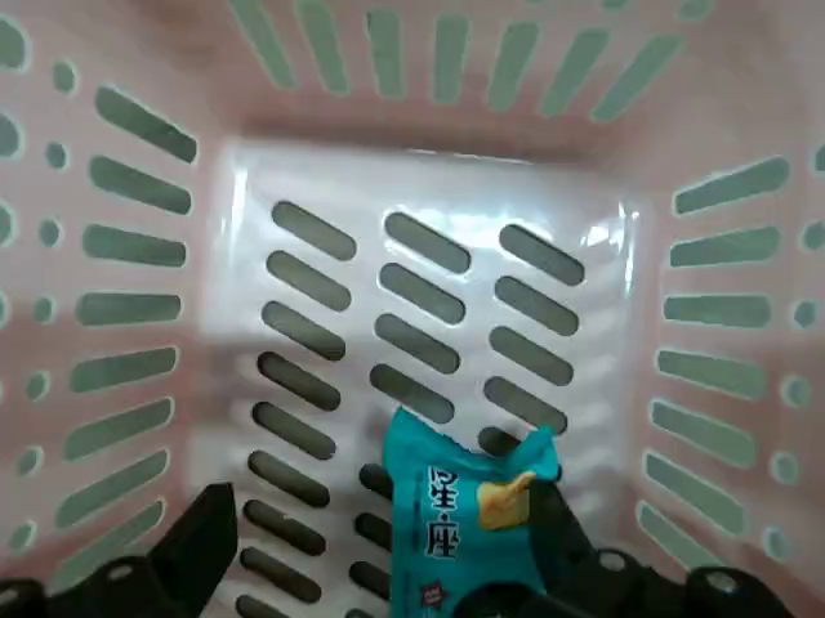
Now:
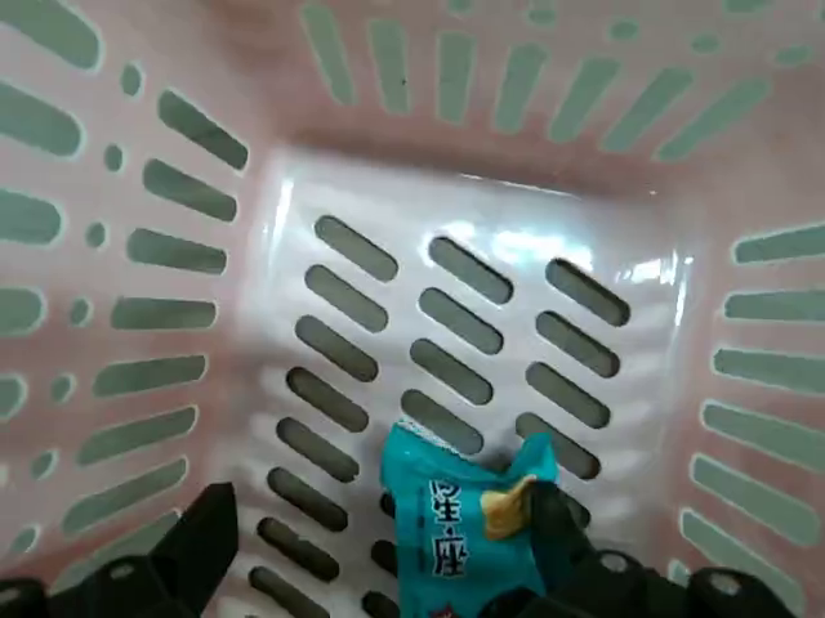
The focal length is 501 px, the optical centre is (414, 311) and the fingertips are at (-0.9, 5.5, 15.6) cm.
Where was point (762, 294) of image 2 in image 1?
[702, 240]
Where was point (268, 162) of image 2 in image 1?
[218, 154]
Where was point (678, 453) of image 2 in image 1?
[638, 400]
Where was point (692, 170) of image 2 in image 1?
[630, 128]
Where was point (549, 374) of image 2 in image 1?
[512, 337]
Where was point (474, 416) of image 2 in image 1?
[444, 386]
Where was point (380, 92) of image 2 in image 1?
[319, 73]
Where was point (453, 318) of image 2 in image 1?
[414, 291]
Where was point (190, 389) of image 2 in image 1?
[163, 381]
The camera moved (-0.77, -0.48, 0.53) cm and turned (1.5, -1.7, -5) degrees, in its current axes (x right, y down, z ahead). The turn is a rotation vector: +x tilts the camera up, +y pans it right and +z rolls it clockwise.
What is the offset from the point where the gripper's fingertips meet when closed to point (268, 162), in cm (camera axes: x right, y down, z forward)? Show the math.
Same point in image 1: (218, 154)
Lens distortion: small
Corrected for the turn = (218, 154) rotated by (-1.5, 1.7, 5) degrees = (250, 154)
Parallax in x = 250 − 268 = -18 px
Pixels from centre = 250 − 414 = -164 px
Depth = (focal length × move right − pixels from centre × move ahead) / parallax = (501 × (-0.77) − (-164) × 0.53) / (-18) = (-385.77 − (-86.92)) / (-18) = -298.85 / (-18) = 16.6 cm
Right of the camera = (x − centre x) × depth / focal length = (268 − 414) × 16.6 / 501 = -4.8 cm
Down from the camera = (y − centre y) × depth / focal length = (162 − 311) × 16.6 / 501 = -4.9 cm
Offset = (right, down, depth) − fingertips = (-4.8, -4.9, 16.6) − (-0.9, 5.5, 15.6) = (-3.9, -10.4, 1.0) cm
Is that point where the fingertips would close? no
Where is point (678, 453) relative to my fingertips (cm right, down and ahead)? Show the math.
Same point in image 1: (638, 400)
Lens distortion: small
Corrected for the turn = (638, 400) rotated by (-1.5, 1.7, 5) degrees = (648, 435)
Parallax in x = 648 − 678 = -30 px
Pixels from centre = 648 − 414 = 234 px
Depth = (focal length × move right − pixels from centre × move ahead) / parallax = (501 × (-0.77) − 234 × 0.53) / (-30) = (-385.77 − 124.02) / (-30) = -509.79 / (-30) = 17.0 cm
Right of the camera ≈ 9.1 cm
Down from the camera ≈ 4.9 cm
Offset = (right, down, depth) − fingertips = (9.1, 4.9, 17.0) − (-0.9, 5.5, 15.6) = (10.0, -0.6, 1.4) cm
Is that point where the fingertips would close? no
